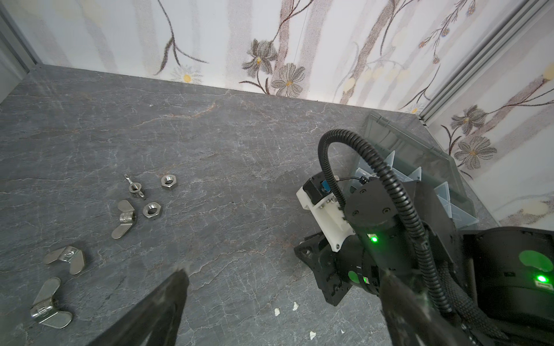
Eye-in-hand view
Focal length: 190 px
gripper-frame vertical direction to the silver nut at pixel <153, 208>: down
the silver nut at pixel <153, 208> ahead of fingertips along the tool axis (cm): 19.5
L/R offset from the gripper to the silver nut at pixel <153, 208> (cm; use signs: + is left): 20.8
